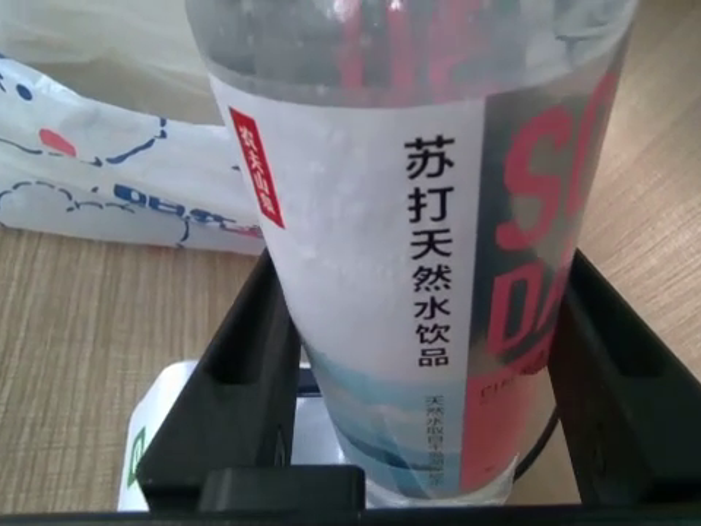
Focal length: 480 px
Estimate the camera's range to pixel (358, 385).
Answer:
About 0.093 m
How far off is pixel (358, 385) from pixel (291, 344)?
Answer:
About 0.016 m
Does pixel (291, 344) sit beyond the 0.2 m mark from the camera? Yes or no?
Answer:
No
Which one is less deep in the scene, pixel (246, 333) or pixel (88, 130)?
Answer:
Pixel (246, 333)
